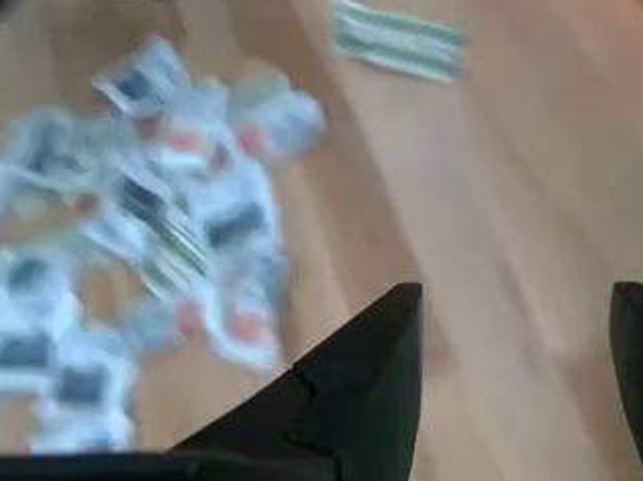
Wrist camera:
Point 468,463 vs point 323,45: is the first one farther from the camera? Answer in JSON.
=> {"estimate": false}
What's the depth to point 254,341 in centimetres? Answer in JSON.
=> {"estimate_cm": 37.9}
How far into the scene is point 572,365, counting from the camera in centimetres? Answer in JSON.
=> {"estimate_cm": 30.5}
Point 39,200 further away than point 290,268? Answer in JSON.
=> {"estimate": true}
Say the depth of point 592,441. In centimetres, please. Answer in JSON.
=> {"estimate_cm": 29.3}
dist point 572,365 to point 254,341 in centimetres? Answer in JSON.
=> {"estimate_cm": 17.1}
